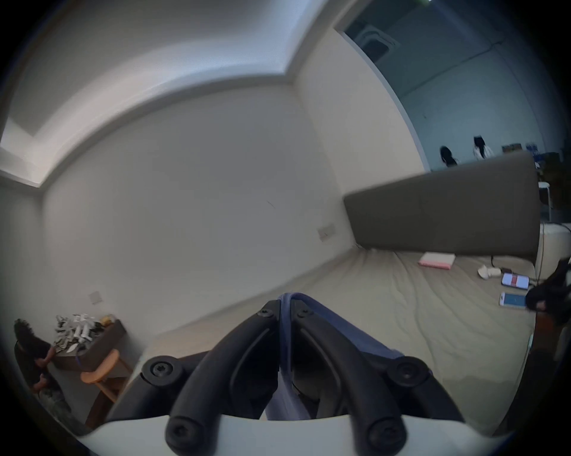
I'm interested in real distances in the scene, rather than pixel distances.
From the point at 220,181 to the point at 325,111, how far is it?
3.568 ft

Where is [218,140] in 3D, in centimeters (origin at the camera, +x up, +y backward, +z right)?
(71.2, -117.2, -54.3)

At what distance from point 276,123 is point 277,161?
39.1cm

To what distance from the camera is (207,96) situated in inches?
44.62

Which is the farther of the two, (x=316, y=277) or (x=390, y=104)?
(x=316, y=277)

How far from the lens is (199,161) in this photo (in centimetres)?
112.5

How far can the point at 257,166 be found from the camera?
1.272 metres

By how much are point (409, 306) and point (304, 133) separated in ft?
5.102

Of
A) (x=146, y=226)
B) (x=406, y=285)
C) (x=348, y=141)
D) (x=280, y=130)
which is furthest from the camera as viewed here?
(x=280, y=130)

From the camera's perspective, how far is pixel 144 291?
37.26 inches

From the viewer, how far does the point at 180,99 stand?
1.029 m

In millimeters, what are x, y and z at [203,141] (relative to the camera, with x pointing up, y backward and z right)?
(703, -1132, -659)

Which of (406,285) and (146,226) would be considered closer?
(406,285)

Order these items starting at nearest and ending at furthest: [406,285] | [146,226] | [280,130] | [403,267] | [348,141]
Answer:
[406,285] → [403,267] → [146,226] → [348,141] → [280,130]

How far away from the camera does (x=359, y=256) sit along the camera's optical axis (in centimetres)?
127.3

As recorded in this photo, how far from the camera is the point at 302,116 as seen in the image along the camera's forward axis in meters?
1.423

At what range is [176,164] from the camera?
3.489 ft

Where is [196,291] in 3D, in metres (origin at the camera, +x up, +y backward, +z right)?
(-0.466, -1.091, -0.667)

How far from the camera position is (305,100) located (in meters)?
1.371

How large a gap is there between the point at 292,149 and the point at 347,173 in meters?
0.530

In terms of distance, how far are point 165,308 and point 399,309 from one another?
1511mm

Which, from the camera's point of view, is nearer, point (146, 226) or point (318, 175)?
point (146, 226)

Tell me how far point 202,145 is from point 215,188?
38.9 cm
